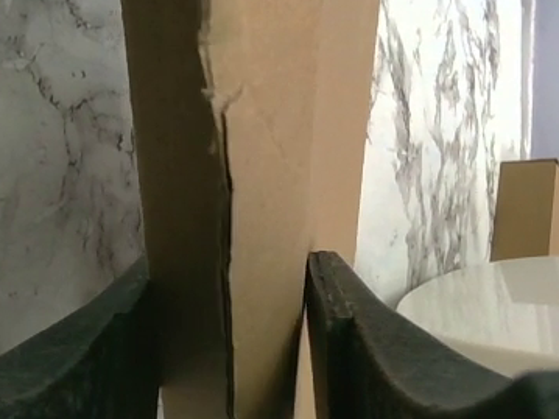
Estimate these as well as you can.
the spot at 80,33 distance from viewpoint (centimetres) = 24
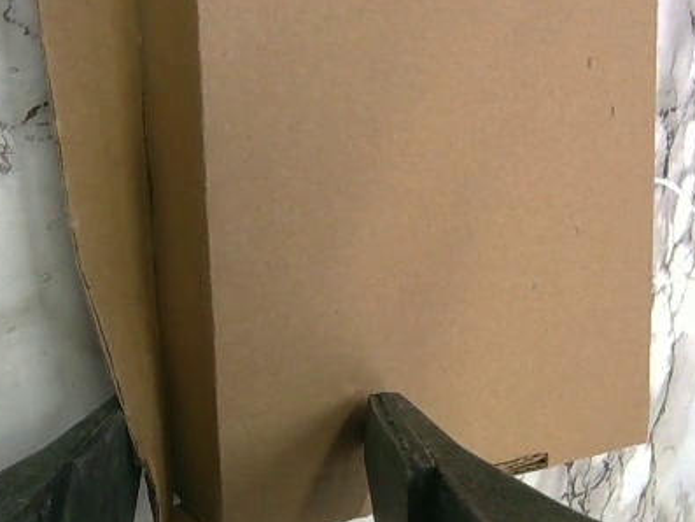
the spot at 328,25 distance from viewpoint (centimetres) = 14
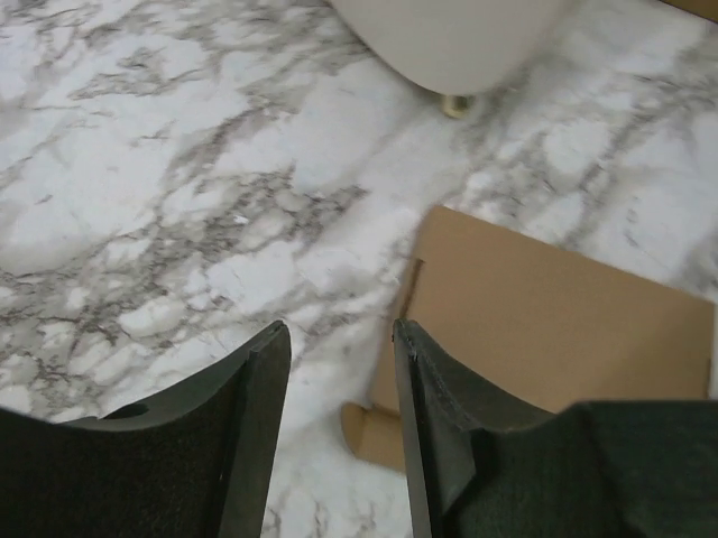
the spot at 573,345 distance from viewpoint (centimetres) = 27
